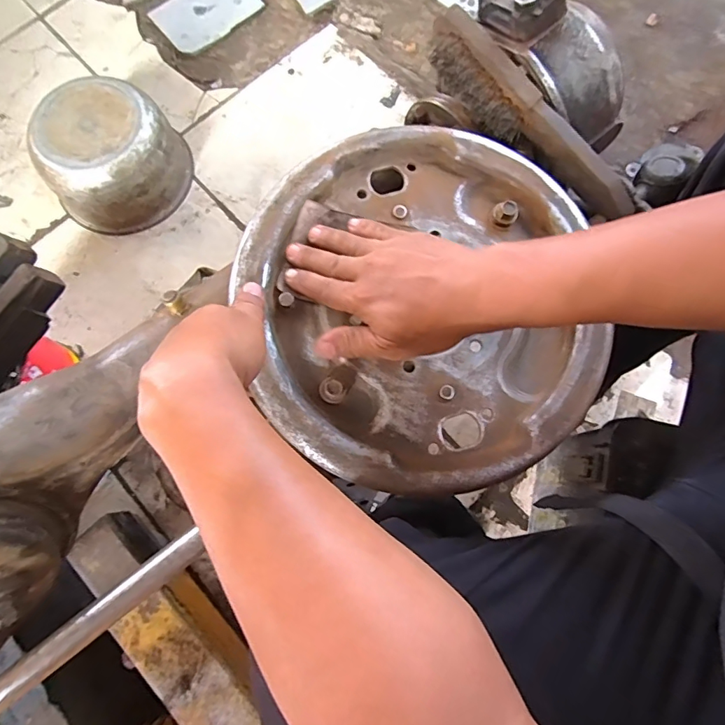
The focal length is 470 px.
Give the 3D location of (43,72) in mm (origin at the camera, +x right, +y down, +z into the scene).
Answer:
(-592, -537, 868)

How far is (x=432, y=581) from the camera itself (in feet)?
0.686

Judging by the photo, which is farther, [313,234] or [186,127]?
[186,127]

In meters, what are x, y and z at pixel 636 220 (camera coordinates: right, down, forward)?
(0.156, -0.081, 0.270)

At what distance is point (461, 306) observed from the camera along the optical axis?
0.300 m

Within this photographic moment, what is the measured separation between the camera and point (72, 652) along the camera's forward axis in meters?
0.331

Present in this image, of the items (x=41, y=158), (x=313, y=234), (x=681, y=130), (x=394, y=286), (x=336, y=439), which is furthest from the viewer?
(x=681, y=130)

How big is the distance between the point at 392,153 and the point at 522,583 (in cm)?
34.2

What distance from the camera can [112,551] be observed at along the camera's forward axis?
1.701 ft

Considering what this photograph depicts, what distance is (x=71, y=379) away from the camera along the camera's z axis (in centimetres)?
38.4

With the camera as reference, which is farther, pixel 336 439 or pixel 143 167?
pixel 143 167

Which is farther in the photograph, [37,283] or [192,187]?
[192,187]

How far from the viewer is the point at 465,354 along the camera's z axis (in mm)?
379

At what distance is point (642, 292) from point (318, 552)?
0.720 ft

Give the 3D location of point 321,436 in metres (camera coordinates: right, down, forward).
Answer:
(-0.030, 0.055, 0.349)

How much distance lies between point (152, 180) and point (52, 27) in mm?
462

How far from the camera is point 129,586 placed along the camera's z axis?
334 mm

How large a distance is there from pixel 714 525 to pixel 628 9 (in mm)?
979

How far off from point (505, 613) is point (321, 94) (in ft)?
2.913

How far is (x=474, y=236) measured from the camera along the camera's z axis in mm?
400

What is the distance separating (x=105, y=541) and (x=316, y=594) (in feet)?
1.451

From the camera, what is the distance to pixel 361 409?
36.9 centimetres

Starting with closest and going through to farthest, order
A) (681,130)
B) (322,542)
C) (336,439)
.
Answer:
1. (322,542)
2. (336,439)
3. (681,130)
